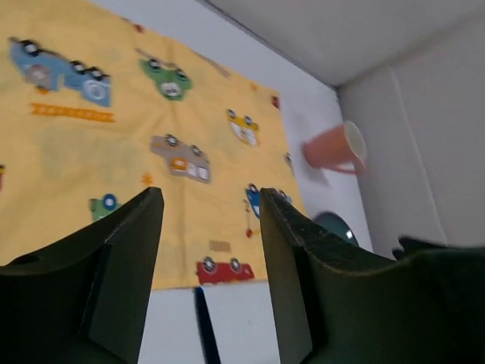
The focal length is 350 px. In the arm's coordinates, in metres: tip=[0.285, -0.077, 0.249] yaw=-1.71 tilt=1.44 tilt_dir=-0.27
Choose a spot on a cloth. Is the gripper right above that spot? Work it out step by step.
Cloth: pixel (71, 108)
Spot straight below the gripper: (27, 268)
Offset right in the picture ≈ 0.003 m
Offset up in the picture ≈ 0.171 m
Picture right, in the arm's axes = (cos(yaw), sin(yaw)) = (cos(-1.71), sin(-1.71)) = (-0.139, -0.990)
Picture up, in the arm's axes = (-sin(yaw), cos(yaw)) = (0.990, -0.139)
Move = offset right × picture right + offset up × picture up = 0.003 × (-0.139, -0.990) + 0.171 × (0.990, -0.139) = (0.169, -0.027) m
Goal = tip + move = (0.285, -0.077) + (0.169, -0.027) = (0.454, -0.104) m
Length of the move = √(0.169² + (-0.027)²) = 0.171 m
Lined up (within 0.02 m)? 0.171 ≥ 0.02, so no
